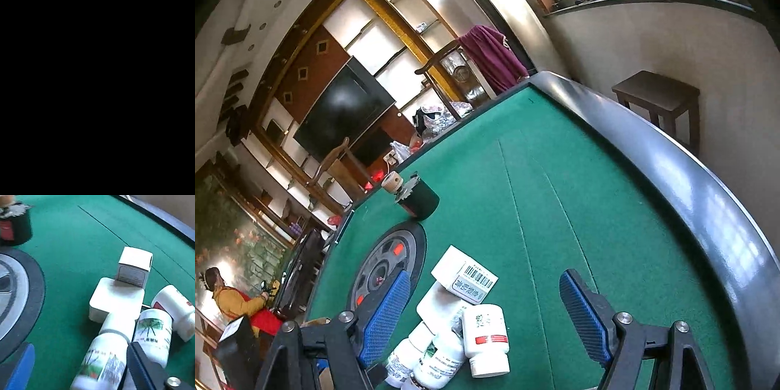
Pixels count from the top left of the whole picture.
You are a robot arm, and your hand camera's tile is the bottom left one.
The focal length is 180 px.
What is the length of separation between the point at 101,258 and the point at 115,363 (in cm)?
17.0

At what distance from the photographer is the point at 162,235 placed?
337 millimetres

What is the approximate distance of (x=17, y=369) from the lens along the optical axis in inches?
3.21

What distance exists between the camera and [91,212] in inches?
14.99

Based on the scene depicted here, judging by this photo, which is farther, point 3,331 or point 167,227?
point 167,227

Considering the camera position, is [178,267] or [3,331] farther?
[178,267]

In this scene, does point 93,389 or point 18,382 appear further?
point 93,389

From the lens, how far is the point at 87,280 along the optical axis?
231mm

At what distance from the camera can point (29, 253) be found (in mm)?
265

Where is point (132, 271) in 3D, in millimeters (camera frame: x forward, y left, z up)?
(187, -37, 21)

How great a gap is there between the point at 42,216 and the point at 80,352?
30.8 cm

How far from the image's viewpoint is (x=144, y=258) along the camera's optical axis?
0.631ft

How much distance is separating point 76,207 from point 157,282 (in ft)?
0.894

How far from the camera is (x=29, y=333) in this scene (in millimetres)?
174

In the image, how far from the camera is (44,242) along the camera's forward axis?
0.939ft

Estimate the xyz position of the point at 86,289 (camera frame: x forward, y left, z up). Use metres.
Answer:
(0.221, 0.013, 0.004)

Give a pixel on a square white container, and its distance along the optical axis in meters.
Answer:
(116, 302), 0.179 meters

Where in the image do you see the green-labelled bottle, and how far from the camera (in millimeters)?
(153, 335), 145 millimeters

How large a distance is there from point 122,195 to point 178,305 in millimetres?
414
